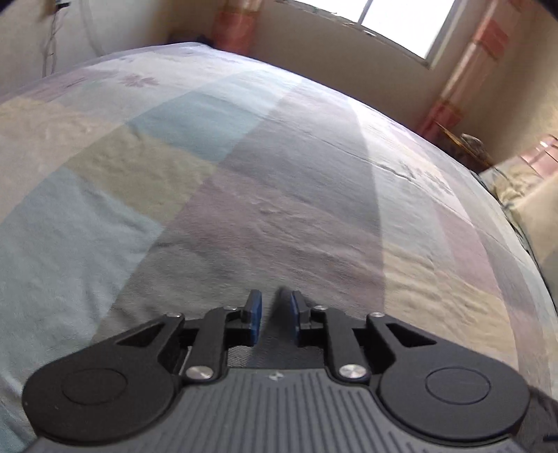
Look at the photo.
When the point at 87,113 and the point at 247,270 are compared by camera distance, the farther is the point at 87,113.
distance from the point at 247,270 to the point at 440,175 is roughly 91.4cm
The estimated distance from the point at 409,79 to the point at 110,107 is 223.9cm.
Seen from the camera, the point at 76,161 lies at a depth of 23.0cm.
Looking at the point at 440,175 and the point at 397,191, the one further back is the point at 440,175.
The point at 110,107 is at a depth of 32.3cm.
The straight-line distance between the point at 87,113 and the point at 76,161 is 13.3cm.
